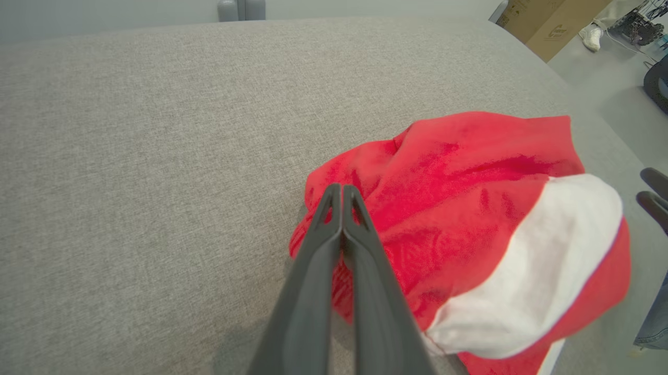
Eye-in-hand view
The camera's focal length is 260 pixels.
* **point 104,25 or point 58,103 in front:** point 58,103
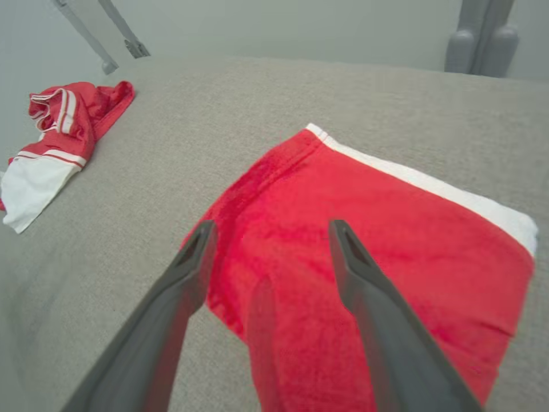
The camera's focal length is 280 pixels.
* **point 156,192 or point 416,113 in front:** point 416,113
